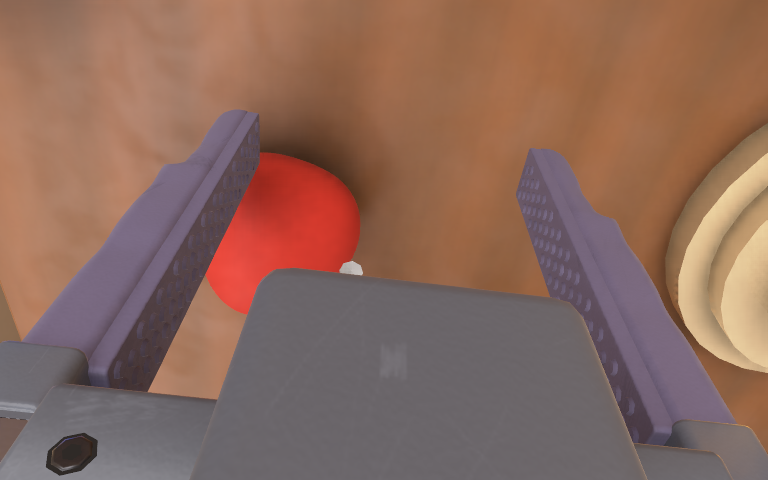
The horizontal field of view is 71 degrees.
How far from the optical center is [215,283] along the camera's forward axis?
187mm

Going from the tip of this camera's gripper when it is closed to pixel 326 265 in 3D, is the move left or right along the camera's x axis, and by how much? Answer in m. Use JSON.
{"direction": "left", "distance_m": 0.023}

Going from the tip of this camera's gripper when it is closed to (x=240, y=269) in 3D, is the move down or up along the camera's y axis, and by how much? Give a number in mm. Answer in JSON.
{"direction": "down", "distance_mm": 36}

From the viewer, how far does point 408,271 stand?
249 millimetres

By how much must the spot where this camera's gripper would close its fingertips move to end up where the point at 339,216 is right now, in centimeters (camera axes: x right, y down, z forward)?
(-1.8, 1.8, 2.3)

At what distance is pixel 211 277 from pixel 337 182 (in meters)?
0.056

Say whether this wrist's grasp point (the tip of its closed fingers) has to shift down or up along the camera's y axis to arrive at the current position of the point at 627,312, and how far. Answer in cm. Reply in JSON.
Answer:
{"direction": "down", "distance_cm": 4.0}

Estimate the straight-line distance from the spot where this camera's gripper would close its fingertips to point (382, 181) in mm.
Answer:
56

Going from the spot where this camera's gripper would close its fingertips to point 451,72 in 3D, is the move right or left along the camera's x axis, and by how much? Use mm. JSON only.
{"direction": "right", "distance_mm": 22}

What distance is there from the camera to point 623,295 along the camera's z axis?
106 millimetres

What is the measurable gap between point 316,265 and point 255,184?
3.4 cm

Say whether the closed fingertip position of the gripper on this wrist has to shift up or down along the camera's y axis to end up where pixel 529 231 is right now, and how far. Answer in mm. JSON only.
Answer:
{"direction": "down", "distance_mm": 24}

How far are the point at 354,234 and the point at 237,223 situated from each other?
4.4 centimetres

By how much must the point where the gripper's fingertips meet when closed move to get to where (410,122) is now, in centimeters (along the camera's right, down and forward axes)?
(0.8, -1.9, 4.1)

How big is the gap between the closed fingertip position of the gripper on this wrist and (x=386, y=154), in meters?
0.050

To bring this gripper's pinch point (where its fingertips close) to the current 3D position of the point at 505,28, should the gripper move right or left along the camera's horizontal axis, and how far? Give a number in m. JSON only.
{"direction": "right", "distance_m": 0.039}

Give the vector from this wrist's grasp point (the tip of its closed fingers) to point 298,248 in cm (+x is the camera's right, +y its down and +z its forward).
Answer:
(-3.1, 2.9, 1.4)

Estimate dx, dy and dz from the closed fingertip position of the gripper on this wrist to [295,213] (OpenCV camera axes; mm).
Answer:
(-32, 17, 12)

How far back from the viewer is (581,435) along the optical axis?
0.128ft

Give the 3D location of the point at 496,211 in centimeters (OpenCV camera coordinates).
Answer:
(4.8, -1.2, 22.9)
